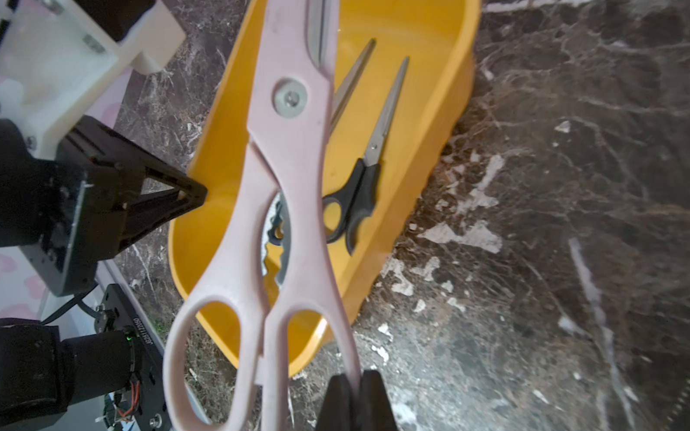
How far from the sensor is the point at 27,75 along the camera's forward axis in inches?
4.97

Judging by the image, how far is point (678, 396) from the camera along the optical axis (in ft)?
0.416

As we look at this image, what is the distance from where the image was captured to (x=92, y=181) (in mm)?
126

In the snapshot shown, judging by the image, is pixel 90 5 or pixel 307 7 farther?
pixel 90 5

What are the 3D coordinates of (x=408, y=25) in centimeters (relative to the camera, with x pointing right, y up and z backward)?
(4.6, 12.5, -21.1)

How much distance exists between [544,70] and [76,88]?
0.783 feet

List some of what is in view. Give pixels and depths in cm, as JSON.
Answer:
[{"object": "pink scissors", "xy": [290, 146], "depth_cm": 9.4}]

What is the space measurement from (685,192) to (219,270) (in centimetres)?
20.7

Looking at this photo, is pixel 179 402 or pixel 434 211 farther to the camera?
pixel 434 211

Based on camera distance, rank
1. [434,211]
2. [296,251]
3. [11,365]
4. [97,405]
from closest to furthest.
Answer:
1. [296,251]
2. [434,211]
3. [11,365]
4. [97,405]

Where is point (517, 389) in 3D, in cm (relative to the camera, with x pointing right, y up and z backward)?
(9.6, -9.0, -15.8)

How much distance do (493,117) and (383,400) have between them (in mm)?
168

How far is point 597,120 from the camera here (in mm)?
155

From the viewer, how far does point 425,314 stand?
18.8cm

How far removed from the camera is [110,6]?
0.125m

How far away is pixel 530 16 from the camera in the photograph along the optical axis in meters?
0.179

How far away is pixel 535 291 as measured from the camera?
0.160m

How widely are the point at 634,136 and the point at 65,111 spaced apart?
0.877ft
